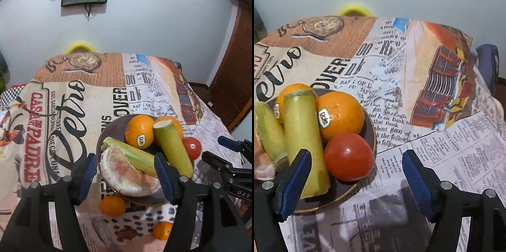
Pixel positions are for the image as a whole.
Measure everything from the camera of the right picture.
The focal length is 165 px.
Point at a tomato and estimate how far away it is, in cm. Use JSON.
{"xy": [349, 157], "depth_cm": 14.3}
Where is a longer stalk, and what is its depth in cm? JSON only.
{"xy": [305, 141], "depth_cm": 14.9}
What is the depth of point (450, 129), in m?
0.206
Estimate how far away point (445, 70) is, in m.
0.288
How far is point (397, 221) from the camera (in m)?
0.137
